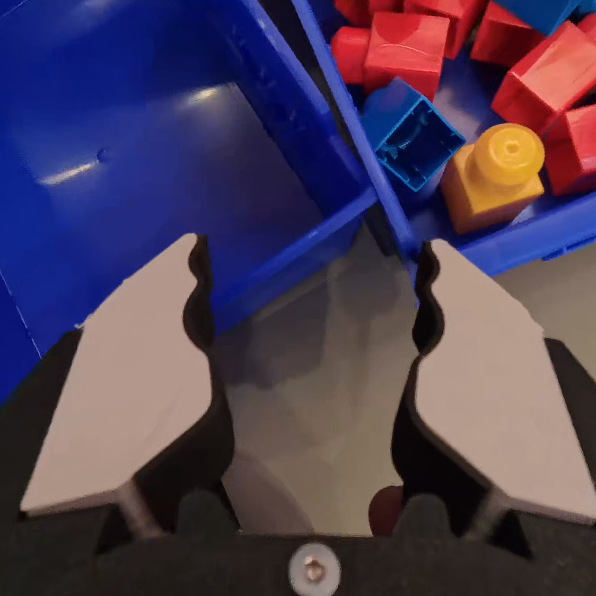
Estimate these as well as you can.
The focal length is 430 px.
**Question:** How far from the blue block at (414, 142) is the point at (583, 494)? Give it in m. Tell me briefly.
**Answer:** Close to 0.163 m.

**Question:** How far from the point at (327, 32) is the upright yellow block at (497, 175)? Give it in m. Tell me briefly.
**Answer:** Close to 0.146 m.

**Question:** How far from the point at (49, 320) is the point at (269, 67)? Give it in m. Tell me briefly.
**Answer:** Close to 0.195 m.

**Question:** How far from the point at (257, 516) is the point at (105, 9)? Give it in m. Tell me briefly.
**Answer:** Close to 0.321 m.

**Question:** Camera distance of the point at (105, 9)? Give it in m. Tell me briefly.
**Answer:** Estimated at 0.272 m.

